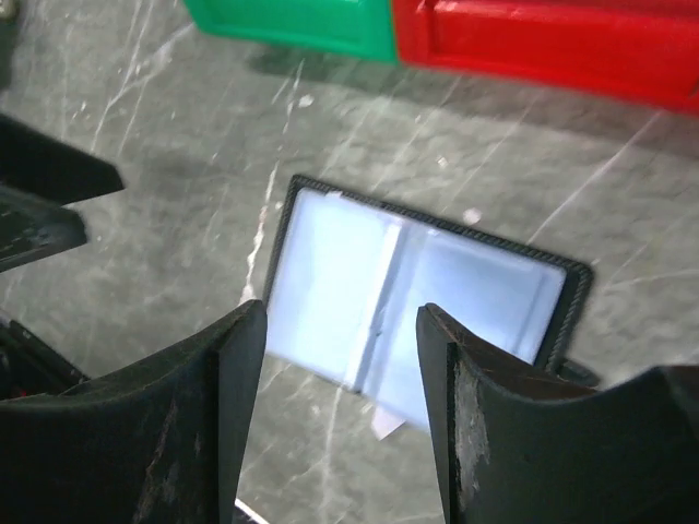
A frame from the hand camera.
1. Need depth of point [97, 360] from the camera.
Close to 34.6 cm.
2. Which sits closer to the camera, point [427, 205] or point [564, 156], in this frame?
Point [564, 156], by the look of it.
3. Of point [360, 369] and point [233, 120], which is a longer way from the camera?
Point [233, 120] lies farther out.
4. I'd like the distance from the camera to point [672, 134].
16.4 cm or so.
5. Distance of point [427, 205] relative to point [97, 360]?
About 30.1 cm, straight-line.
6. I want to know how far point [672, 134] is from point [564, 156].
3.8 cm
